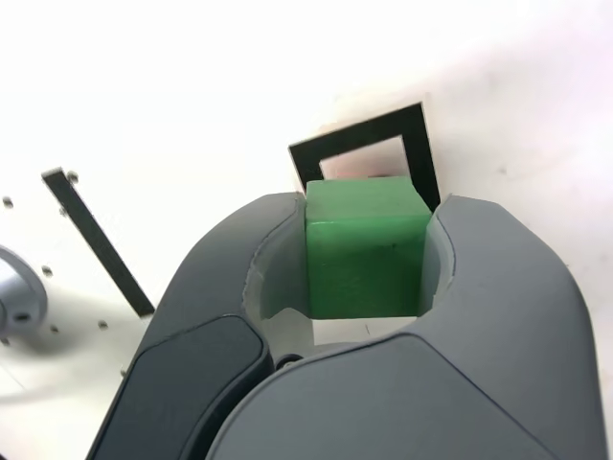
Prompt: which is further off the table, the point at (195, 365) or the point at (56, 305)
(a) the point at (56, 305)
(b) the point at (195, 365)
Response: b

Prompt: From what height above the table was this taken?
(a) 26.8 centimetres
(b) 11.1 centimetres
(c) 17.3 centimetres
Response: a

